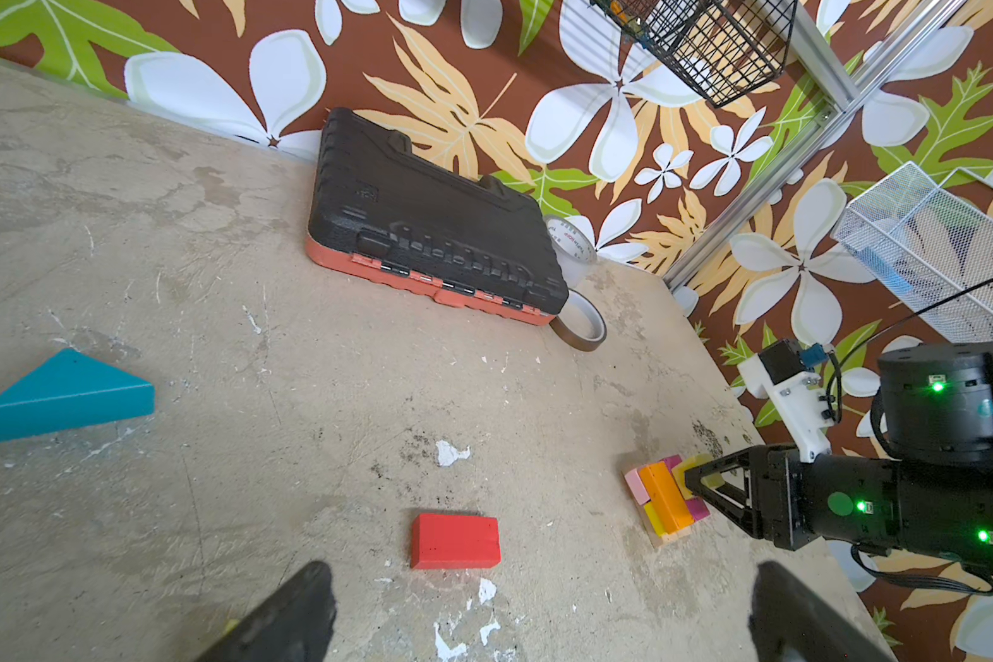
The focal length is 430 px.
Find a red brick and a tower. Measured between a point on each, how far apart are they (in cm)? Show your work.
Red brick: at (455, 540), depth ≈ 28.9 cm
Tower: at (643, 491), depth ≈ 40.6 cm
Gap across the image ≈ 15.6 cm
Depth gap = 40.6 - 28.9 = 11.7 cm
Total distance = √(gap across the image² + depth gap²) = √(15.6² + 11.7²) = 19.5 cm
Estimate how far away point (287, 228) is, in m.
0.386
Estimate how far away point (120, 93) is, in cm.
39.3
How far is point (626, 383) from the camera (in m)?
0.552
